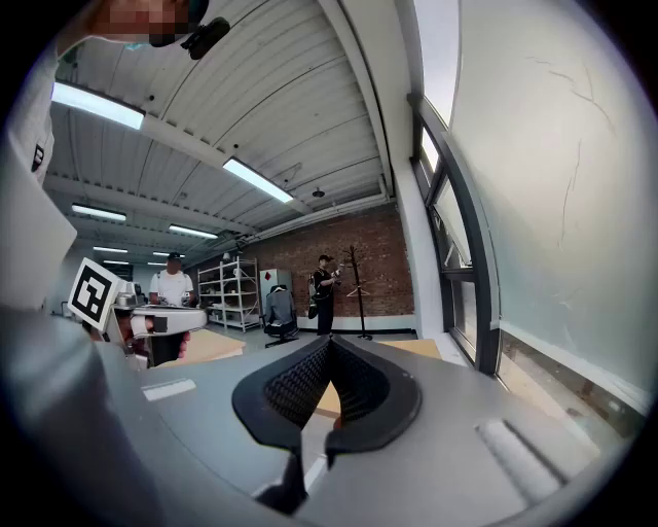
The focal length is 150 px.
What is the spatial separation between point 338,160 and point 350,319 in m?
2.913

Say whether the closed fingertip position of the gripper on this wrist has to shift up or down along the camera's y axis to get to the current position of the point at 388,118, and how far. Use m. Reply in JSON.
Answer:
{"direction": "up", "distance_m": 1.433}

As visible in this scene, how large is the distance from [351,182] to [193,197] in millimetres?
3046

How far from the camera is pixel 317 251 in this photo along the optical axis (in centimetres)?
349.8

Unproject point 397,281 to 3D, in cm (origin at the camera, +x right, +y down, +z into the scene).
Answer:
(122.5, 40.3, 276.5)

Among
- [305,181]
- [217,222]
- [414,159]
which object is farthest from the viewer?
[217,222]

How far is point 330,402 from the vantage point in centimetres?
38.2

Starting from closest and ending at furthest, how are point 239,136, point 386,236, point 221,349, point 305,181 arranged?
point 221,349
point 239,136
point 305,181
point 386,236

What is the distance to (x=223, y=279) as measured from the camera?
420.7 centimetres

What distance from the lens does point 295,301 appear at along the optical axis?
364.9 centimetres

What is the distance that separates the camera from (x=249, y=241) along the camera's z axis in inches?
163.81

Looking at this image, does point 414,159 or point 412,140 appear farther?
point 414,159

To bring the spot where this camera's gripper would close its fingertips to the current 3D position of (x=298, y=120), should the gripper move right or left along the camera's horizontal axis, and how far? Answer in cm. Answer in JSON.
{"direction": "left", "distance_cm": 35.9}

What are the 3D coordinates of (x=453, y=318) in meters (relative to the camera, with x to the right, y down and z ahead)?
(1.358, 0.652, 1.412)

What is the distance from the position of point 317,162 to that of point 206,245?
5033 millimetres

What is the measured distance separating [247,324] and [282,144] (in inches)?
163.00

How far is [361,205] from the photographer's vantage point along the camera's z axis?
9.511 ft

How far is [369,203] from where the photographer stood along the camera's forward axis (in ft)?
9.318

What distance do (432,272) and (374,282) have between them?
141.8 cm

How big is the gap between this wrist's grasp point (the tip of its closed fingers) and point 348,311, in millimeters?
3186

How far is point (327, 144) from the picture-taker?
1785mm

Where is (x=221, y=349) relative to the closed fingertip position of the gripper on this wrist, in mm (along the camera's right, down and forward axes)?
(-776, 583, 775)

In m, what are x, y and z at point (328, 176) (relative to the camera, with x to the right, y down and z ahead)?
(-0.056, -1.437, 2.497)

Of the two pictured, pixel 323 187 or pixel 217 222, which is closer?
pixel 323 187

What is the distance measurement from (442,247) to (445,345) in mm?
1025

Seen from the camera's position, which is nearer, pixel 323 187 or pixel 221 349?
pixel 221 349

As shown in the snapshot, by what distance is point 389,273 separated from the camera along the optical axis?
2.841m
